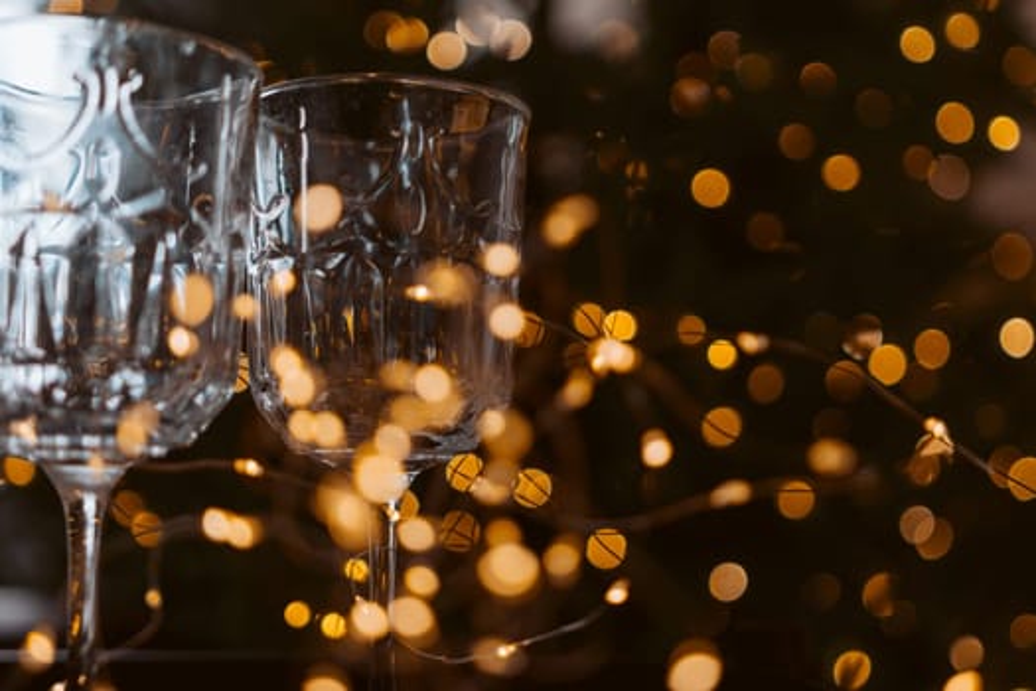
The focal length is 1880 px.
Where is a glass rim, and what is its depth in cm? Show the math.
Position in the image: (403, 81)
Edges: (265, 85), (531, 109)
Apparent size = sqrt((531 - 265)^2 + (109 - 85)^2) = 267 px
Physical size: about 7.8 cm
Depth = focal length * physical size / apparent size = 1880 * 7.8 / 267 = 54.9 cm
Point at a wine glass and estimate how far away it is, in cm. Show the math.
Position in the image: (385, 275)
Edges: (385, 678), (397, 79)
Apparent size = sqrt((397 - 385)^2 + (678 - 79)^2) = 599 px
Physical size: about 17.1 cm
Depth = focal length * physical size / apparent size = 1880 * 17.1 / 599 = 53.7 cm
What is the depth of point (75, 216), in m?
0.47
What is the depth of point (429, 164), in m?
0.54
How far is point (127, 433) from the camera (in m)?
0.47
